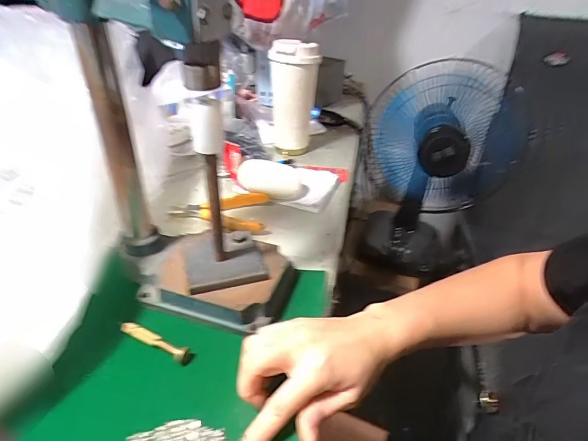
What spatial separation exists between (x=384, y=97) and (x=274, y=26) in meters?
0.269

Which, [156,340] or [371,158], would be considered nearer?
[156,340]

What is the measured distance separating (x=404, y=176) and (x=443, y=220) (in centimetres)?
31.0

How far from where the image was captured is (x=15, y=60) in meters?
0.426

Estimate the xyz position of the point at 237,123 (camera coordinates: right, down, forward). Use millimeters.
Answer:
(-103, -177, 668)

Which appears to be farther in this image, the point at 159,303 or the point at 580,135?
the point at 580,135

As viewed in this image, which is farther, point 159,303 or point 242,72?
point 242,72

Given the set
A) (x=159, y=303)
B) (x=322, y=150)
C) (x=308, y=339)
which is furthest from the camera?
(x=322, y=150)

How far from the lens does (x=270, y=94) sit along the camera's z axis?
0.891 metres

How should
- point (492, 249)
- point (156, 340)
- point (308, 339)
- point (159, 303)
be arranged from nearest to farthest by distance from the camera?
point (308, 339) → point (156, 340) → point (159, 303) → point (492, 249)

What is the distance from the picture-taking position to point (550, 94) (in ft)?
3.267

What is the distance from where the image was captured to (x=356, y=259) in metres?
0.965

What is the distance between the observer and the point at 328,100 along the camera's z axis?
3.371ft

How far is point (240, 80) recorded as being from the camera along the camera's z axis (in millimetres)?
943

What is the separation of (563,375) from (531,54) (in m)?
1.053

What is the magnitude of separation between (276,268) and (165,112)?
39.1cm

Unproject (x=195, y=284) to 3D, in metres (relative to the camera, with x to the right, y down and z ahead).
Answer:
(-0.097, 0.063, 0.362)

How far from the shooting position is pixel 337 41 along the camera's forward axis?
91.6 centimetres

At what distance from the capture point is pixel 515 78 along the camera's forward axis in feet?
3.236

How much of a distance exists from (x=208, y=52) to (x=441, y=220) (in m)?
1.019

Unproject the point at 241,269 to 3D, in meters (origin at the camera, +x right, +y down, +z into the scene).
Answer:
(-0.054, 0.051, 0.381)

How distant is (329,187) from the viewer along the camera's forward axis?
1.961 feet

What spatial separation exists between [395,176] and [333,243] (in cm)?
49.0
